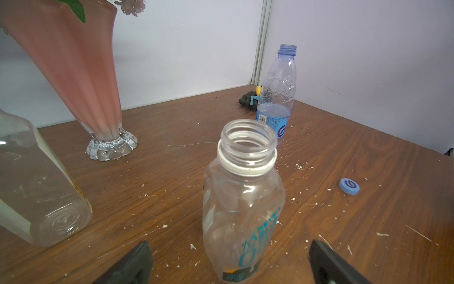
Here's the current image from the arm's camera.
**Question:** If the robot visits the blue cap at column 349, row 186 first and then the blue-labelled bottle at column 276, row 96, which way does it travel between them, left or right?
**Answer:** left

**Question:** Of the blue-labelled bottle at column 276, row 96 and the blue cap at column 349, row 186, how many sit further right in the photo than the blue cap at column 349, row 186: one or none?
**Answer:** none

